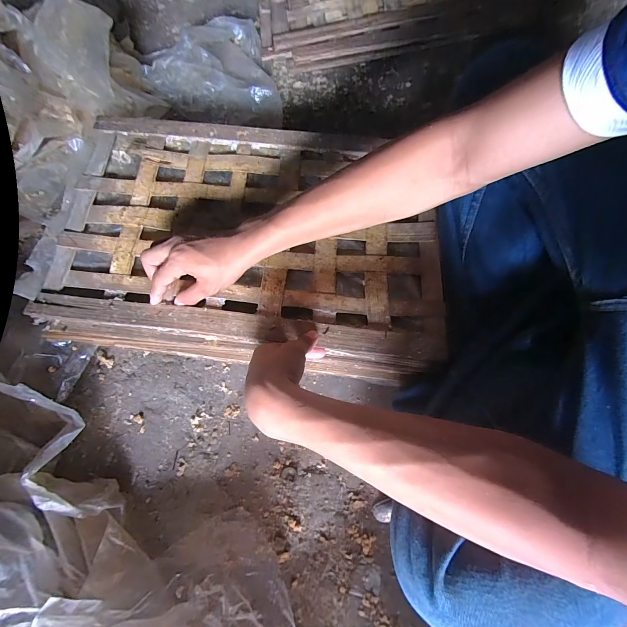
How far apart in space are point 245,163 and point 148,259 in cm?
21.4

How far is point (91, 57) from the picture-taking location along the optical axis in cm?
46.6

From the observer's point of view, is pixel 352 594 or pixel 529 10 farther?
pixel 529 10

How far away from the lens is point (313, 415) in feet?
0.83

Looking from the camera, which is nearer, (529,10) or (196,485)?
(196,485)

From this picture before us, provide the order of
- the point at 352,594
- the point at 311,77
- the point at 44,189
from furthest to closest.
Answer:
the point at 311,77, the point at 44,189, the point at 352,594

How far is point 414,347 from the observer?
1.256 ft

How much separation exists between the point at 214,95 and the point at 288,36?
17.5cm

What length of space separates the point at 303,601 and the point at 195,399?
0.30m

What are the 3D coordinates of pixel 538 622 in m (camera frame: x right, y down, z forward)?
(0.154, 0.211, 0.207)

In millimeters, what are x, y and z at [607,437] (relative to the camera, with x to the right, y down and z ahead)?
(246, 104, 255)

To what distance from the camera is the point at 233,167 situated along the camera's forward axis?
0.47 meters

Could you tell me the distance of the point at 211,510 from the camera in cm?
42.7

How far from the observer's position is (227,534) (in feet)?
1.36

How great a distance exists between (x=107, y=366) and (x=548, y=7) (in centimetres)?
99.8

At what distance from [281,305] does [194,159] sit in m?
0.28

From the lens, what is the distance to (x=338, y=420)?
24.8cm

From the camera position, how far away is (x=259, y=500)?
432 mm

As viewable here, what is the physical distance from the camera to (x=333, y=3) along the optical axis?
586 mm

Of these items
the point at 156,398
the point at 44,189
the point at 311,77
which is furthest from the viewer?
the point at 311,77

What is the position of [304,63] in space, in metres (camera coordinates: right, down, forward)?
(-0.017, -0.487, 0.593)

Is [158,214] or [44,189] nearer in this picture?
[158,214]

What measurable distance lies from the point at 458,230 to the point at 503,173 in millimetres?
118
